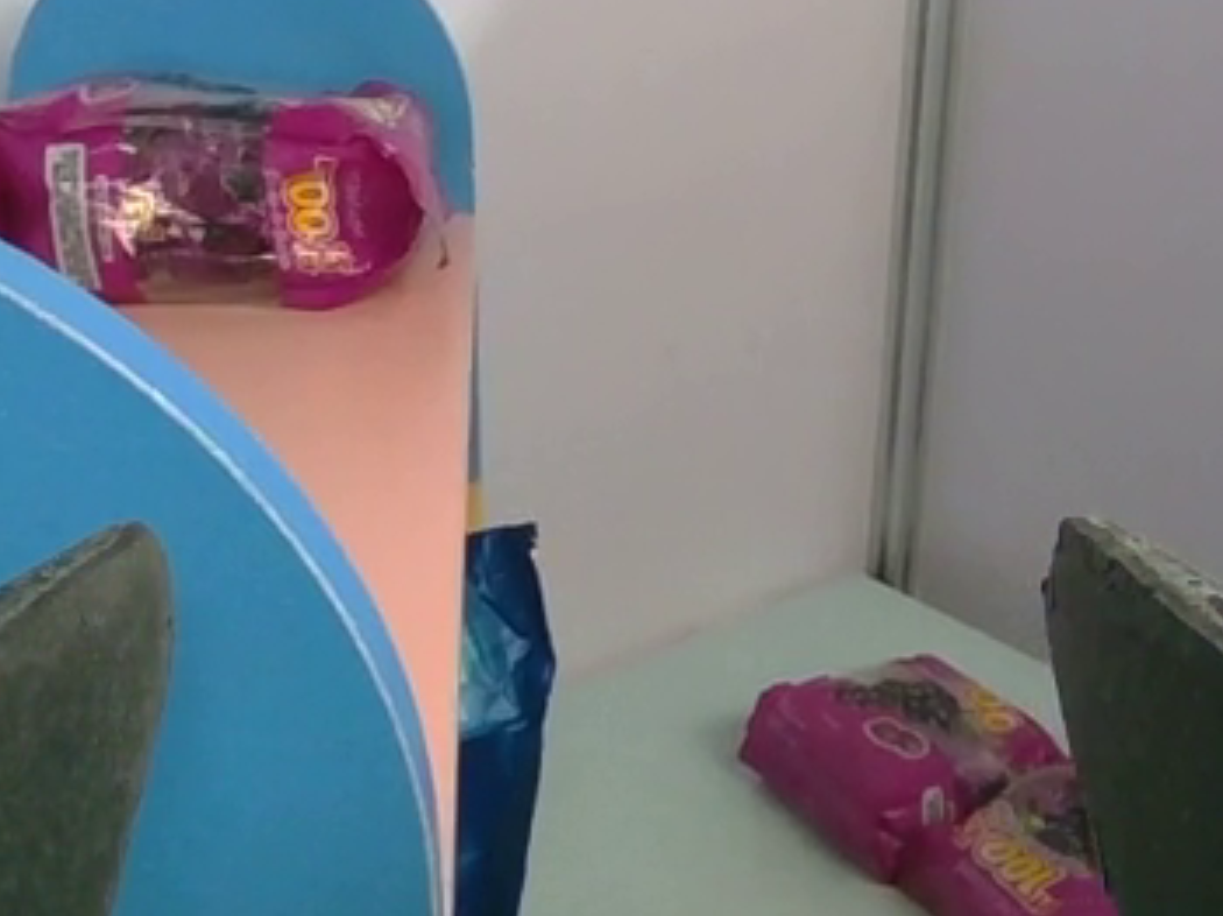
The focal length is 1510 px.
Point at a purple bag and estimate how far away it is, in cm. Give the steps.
Location: (197, 194)
Edge pixels: (198, 299), (205, 82)
Size in the image = sqrt((205 - 198)^2 + (299 - 82)^2) = 217 px
Physical size ≈ 7.7 cm
Distance = focal length * physical size / size in the image = 1510 * 7.7 / 217 = 53.6 cm
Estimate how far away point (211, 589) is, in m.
0.175
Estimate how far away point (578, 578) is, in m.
1.046
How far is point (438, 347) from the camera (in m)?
0.502
